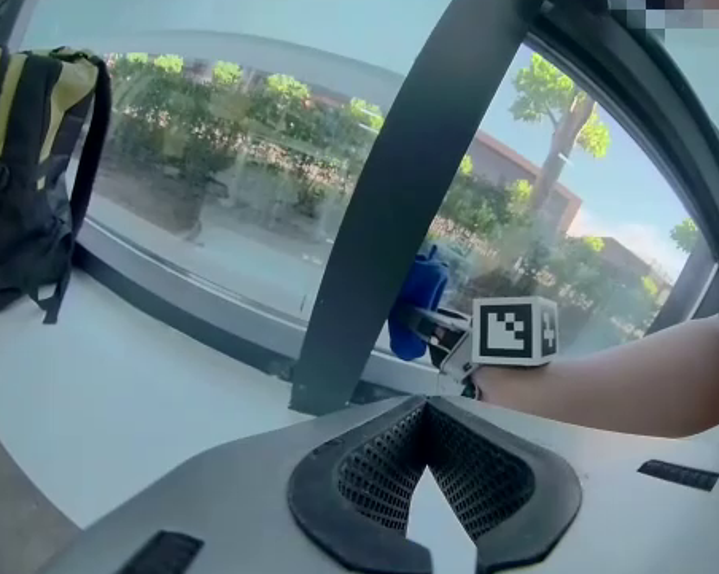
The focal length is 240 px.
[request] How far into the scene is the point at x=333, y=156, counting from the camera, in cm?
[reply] It's about 32.0cm away.
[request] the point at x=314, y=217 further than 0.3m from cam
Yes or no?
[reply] Yes.
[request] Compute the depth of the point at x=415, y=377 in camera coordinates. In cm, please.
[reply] That's 38.6cm.
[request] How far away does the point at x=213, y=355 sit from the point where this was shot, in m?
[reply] Depth: 0.350m.
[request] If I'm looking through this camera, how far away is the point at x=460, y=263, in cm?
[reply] Somewhere near 38.3cm.
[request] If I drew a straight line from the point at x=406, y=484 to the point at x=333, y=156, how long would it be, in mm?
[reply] ~361mm
